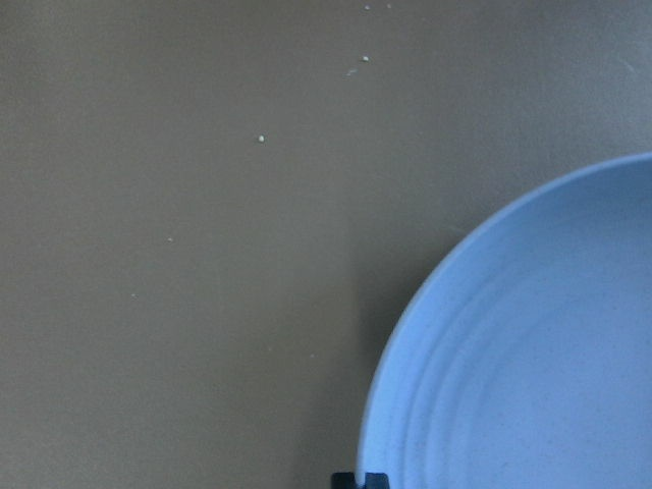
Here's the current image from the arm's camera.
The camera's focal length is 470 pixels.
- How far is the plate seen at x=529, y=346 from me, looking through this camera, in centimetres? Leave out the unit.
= 17.6
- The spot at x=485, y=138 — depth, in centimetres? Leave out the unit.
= 18.0
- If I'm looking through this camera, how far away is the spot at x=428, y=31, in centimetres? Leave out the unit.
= 17.9
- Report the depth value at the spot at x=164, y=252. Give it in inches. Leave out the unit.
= 6.8
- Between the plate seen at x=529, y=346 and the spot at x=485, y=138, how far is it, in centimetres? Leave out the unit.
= 8.0
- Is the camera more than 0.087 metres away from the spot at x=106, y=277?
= Yep.
